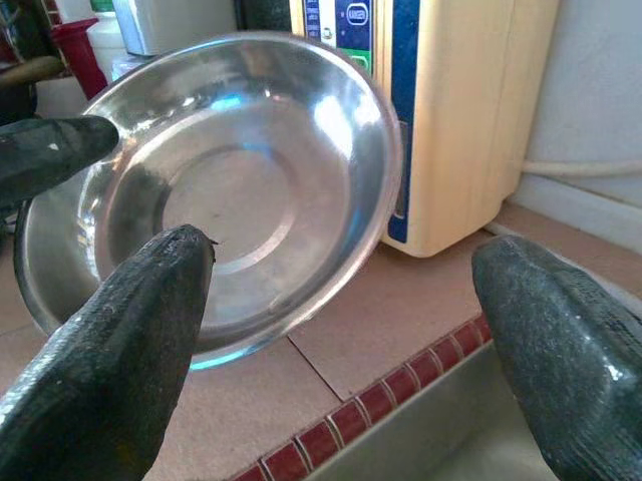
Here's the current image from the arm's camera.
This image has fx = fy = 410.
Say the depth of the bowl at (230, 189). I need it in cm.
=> 20.1
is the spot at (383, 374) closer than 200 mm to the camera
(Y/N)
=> N
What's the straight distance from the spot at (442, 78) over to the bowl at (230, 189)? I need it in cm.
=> 13.7
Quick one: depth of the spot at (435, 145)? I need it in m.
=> 0.249
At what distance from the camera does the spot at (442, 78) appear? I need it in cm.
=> 22.7
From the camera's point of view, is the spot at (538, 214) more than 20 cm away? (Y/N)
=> Y
